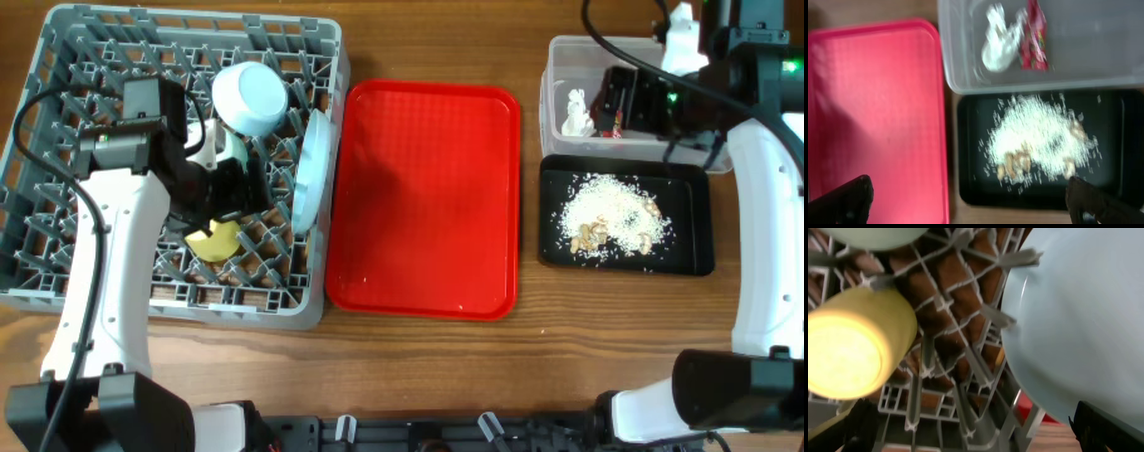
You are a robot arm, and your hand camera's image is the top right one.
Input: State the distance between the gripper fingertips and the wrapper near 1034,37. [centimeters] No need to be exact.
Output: Approximately 28 cm
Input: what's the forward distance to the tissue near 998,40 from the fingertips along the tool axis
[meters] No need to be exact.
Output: Approximately 0.25 m
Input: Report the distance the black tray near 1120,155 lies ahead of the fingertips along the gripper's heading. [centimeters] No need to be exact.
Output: Approximately 19 cm
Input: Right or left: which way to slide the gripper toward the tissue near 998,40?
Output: Right
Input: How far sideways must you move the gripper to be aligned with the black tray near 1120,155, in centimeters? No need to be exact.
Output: Right: 24 cm
